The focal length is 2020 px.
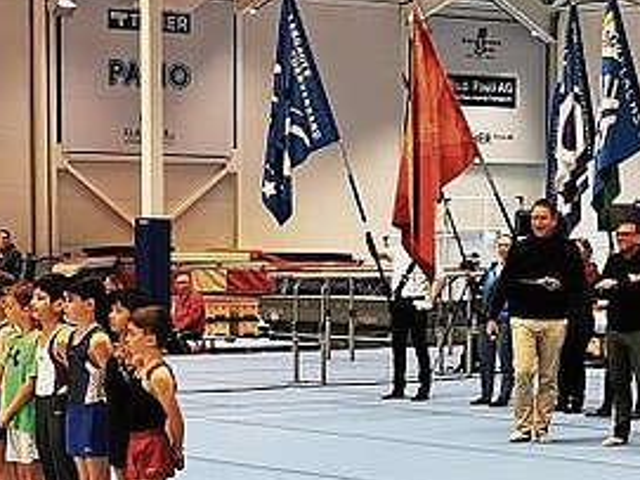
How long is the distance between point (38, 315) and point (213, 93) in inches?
1089

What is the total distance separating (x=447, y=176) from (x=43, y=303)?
9279 mm

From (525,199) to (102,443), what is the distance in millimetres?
31148

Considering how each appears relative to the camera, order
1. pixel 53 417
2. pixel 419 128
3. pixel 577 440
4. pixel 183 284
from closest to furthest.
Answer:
1. pixel 53 417
2. pixel 577 440
3. pixel 419 128
4. pixel 183 284

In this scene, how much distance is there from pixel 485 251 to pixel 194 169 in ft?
17.9

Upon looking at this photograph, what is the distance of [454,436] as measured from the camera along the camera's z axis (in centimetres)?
1553

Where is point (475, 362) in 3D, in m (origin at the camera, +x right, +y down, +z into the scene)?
(1.71, 1.34, 22.11)

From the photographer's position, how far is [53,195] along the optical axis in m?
34.8

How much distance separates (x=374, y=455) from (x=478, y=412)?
343 cm

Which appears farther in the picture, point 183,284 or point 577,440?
point 183,284

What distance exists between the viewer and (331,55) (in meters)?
38.1

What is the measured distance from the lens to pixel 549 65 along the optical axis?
40.4m

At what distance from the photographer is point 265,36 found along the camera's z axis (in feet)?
122

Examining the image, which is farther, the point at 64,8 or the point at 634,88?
the point at 64,8

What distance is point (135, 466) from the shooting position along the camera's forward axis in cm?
851

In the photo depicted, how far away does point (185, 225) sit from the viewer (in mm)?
36768

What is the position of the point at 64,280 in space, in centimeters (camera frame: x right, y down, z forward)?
(-115, 18, 913)

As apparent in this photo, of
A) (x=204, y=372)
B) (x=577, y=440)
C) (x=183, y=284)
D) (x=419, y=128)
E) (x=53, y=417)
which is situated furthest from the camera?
(x=183, y=284)

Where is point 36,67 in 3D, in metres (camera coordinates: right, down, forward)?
(-4.83, -2.94, 34.73)

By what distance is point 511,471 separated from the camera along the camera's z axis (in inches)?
519

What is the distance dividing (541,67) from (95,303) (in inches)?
1255

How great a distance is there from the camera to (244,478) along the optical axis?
505 inches

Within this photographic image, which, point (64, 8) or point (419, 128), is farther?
point (64, 8)
